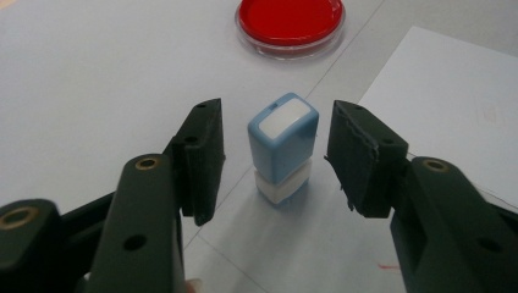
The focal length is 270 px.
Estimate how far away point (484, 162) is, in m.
0.137
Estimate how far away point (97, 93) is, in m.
0.182
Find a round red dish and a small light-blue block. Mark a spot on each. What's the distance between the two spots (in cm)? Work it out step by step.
Round red dish: at (285, 22), depth ≈ 18.7 cm
Small light-blue block: at (281, 149), depth ≈ 9.0 cm
Gap across the image ≈ 8.9 cm
Depth gap = 18.7 - 9.0 = 9.7 cm
Distance = √(gap across the image² + depth gap²) = √(8.9² + 9.7²) = 13.2 cm
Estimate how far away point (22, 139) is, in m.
0.166
